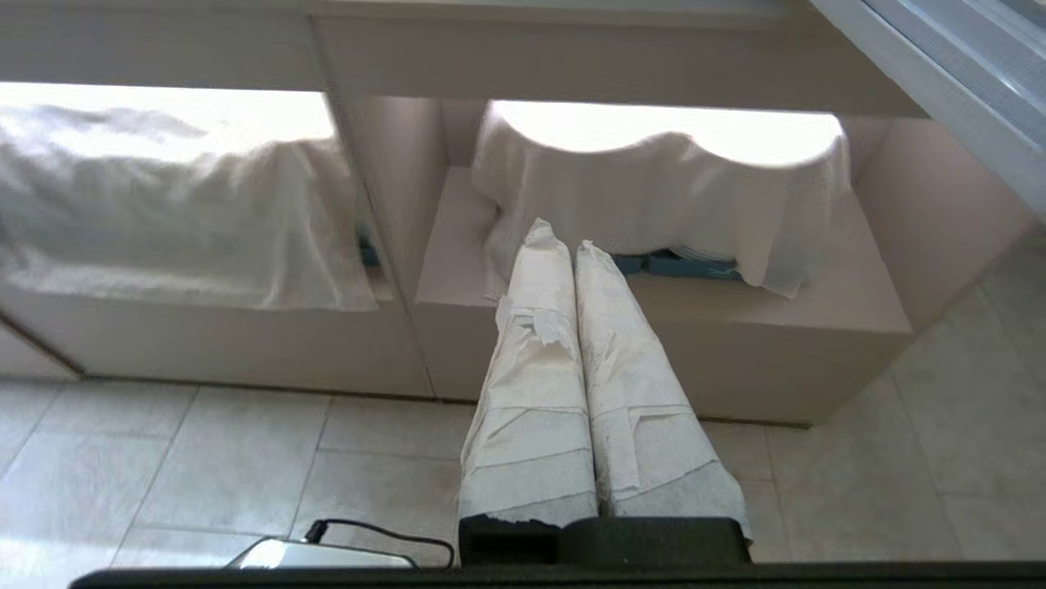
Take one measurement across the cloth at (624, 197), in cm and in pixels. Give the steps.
Physical size ≈ 53.4 cm
Endpoints: (487, 196), (833, 201)
Size in pixels = sqrt((833 - 487)^2 + (201 - 196)^2) = 346 px
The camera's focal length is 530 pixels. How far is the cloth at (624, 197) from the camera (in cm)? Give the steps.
Distance = focal length * physical size / size in pixels = 530 * 53.4 / 346 = 81.8 cm
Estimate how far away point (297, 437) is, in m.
1.17
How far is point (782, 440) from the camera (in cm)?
116.0
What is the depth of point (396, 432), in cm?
117.5
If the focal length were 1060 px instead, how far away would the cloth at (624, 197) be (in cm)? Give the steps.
Distance = focal length * physical size / size in pixels = 1060 * 53.4 / 346 = 163.6 cm
